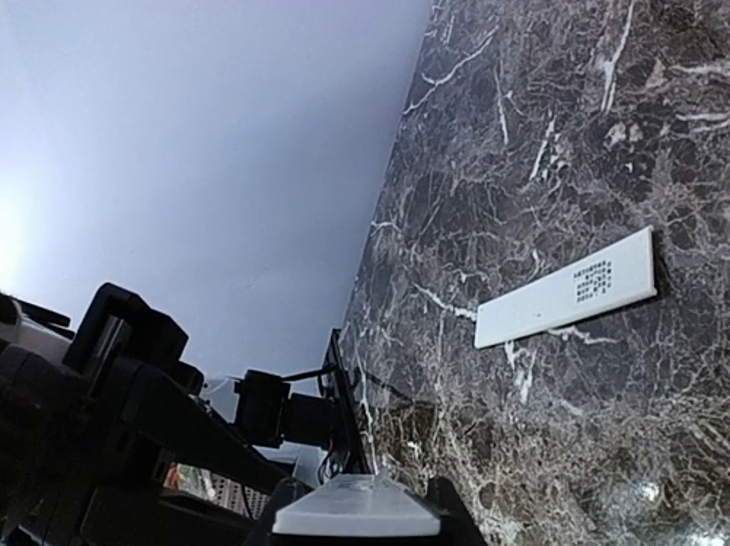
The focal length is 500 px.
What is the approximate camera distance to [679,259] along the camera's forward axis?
16.2 cm

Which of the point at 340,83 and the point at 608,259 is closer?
the point at 608,259

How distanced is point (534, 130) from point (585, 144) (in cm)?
6.2

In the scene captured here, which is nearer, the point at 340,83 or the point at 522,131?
the point at 522,131

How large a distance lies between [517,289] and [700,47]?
16.1 centimetres

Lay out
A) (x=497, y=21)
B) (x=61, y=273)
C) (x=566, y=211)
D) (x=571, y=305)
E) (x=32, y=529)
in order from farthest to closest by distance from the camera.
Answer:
(x=61, y=273)
(x=497, y=21)
(x=566, y=211)
(x=571, y=305)
(x=32, y=529)

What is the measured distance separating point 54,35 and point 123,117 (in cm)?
18.5

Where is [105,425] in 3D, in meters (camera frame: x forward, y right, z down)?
(0.131, -0.077, 0.046)

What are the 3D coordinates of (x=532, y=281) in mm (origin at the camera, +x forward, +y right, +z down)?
(267, 93, 5)

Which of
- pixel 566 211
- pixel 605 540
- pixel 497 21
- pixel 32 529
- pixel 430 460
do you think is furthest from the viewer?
pixel 497 21

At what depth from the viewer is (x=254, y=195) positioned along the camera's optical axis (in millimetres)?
720

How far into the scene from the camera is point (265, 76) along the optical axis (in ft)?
2.217

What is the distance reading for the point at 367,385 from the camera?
536 millimetres

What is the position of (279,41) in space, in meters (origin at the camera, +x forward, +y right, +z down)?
(0.665, -0.126, -0.336)

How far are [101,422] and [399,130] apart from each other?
1.971ft

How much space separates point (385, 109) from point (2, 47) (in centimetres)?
63.4

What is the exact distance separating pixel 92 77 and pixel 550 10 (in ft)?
2.128

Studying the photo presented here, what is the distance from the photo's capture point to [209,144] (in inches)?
27.18

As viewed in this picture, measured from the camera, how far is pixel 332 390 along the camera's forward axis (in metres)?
0.653

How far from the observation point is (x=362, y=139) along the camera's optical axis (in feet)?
2.355

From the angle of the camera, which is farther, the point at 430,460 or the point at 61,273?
the point at 61,273

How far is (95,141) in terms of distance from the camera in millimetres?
662

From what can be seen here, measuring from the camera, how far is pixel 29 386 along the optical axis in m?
0.068
